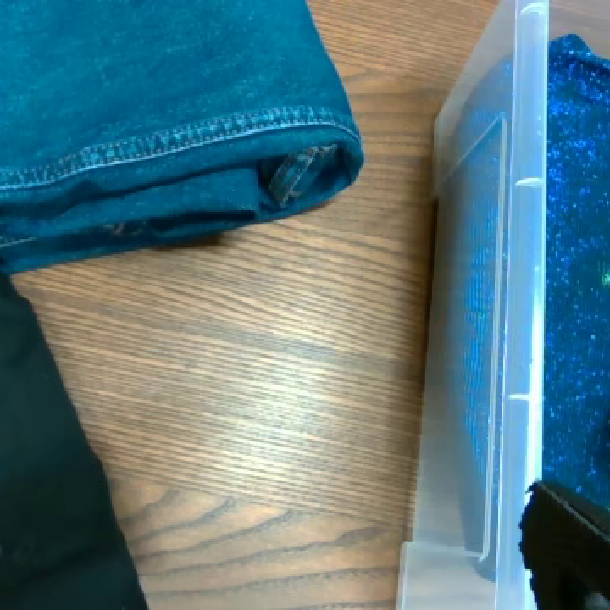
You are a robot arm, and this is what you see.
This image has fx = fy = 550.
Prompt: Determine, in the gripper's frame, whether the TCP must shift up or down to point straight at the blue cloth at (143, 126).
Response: Up

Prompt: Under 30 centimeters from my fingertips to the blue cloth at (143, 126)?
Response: Yes

